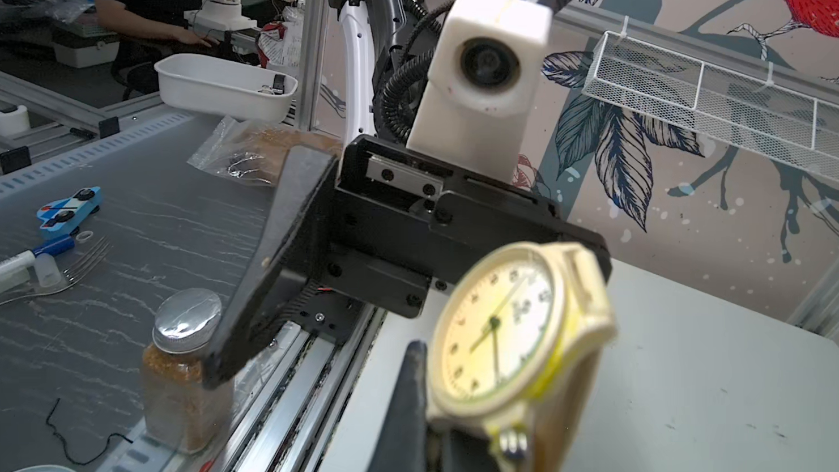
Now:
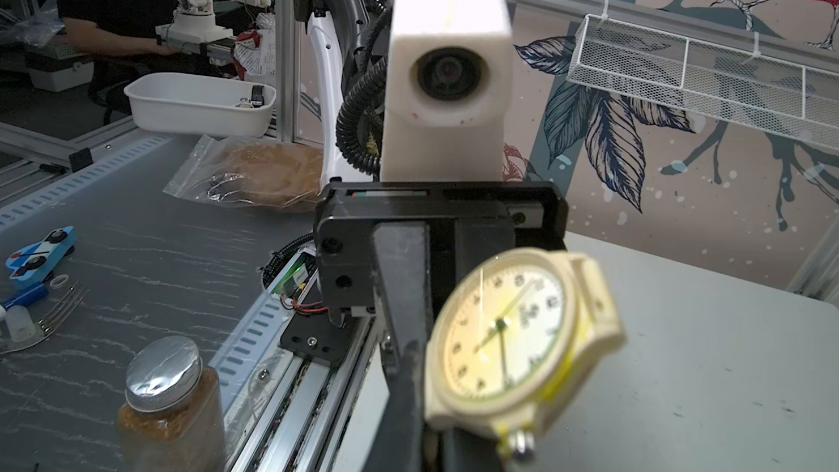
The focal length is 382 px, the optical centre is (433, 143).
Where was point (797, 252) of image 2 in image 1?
[800, 285]
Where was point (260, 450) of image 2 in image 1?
[265, 413]
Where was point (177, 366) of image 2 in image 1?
[202, 315]
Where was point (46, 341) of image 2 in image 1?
[70, 290]
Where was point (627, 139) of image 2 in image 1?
[636, 157]
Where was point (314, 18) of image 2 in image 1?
[348, 7]
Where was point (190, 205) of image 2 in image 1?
[210, 179]
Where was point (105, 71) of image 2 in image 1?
[130, 51]
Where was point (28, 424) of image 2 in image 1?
[51, 362]
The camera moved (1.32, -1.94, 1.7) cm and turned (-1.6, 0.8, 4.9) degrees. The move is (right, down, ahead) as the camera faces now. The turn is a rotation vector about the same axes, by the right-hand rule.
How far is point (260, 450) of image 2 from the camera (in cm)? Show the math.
In image 1: (265, 413)
Lens distortion: small, but non-square pixels can throw off triangulation
Depth by eye ≈ 33.4 cm
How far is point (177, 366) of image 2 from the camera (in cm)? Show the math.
In image 1: (202, 315)
Lens distortion: small, but non-square pixels can throw off triangulation
Depth by eye ≈ 25.9 cm
